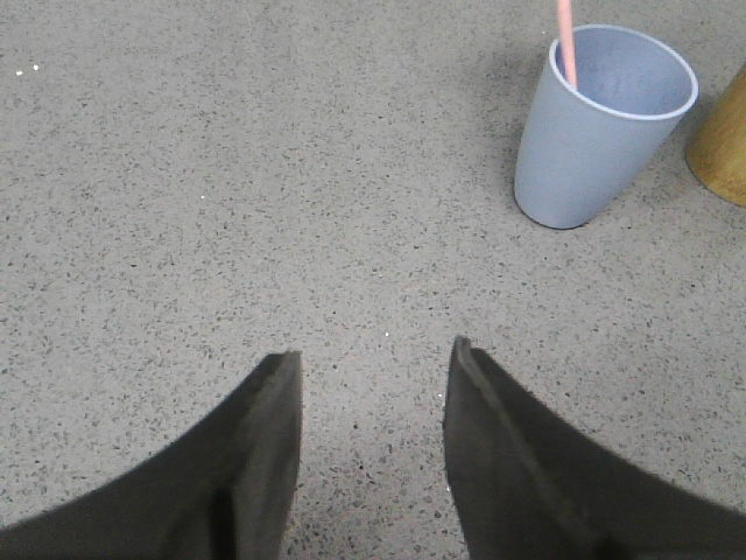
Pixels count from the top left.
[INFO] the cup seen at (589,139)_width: 2.8 in.
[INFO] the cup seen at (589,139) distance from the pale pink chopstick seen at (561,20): 2.6 in.
